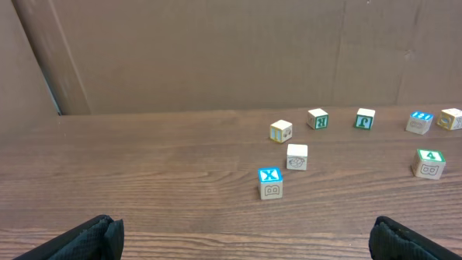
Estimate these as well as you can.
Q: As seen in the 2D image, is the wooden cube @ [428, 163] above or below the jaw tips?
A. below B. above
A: B. above
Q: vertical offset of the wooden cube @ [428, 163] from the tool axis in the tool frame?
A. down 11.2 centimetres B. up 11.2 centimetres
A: A. down 11.2 centimetres
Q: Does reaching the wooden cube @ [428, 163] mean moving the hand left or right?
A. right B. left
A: A. right
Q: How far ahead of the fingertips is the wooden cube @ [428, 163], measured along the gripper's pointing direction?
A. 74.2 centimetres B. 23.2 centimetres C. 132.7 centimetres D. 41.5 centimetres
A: B. 23.2 centimetres
